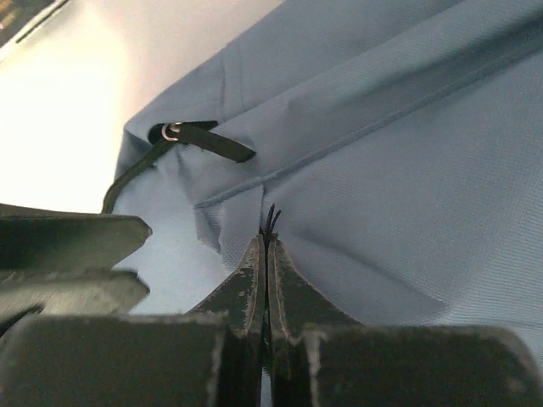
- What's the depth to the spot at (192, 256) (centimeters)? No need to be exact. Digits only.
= 25
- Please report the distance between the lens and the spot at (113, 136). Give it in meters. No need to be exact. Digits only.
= 0.33
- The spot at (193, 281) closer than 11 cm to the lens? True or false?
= false
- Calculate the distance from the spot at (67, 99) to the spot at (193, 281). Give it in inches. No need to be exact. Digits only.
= 9
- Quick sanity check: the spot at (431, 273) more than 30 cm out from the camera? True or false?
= false
